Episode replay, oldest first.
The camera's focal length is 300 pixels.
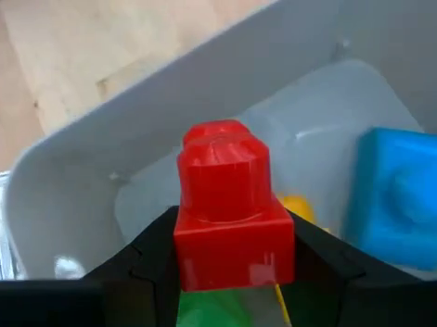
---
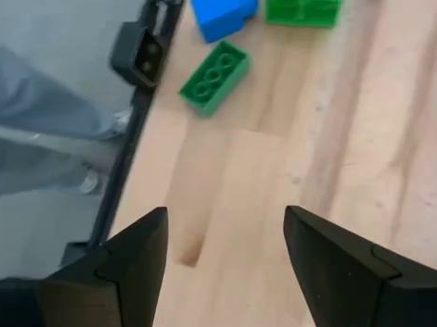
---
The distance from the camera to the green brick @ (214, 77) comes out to 10.7 inches.
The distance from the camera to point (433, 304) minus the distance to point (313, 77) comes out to -8.7 inches.
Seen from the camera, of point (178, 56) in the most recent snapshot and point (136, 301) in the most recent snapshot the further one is point (178, 56) in the most recent snapshot.
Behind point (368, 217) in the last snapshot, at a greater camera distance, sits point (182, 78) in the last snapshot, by 2.3 inches.
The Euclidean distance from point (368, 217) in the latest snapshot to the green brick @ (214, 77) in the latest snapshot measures 6.8 inches.
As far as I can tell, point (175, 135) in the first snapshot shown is 6.4 inches from the camera.
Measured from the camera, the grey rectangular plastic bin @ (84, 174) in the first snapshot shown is 5.5 inches away.
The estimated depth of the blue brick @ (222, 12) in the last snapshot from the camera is 10.5 inches.
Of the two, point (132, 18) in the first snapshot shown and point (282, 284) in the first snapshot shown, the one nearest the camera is point (282, 284) in the first snapshot shown.
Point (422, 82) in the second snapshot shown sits 9.8 inches from the camera.
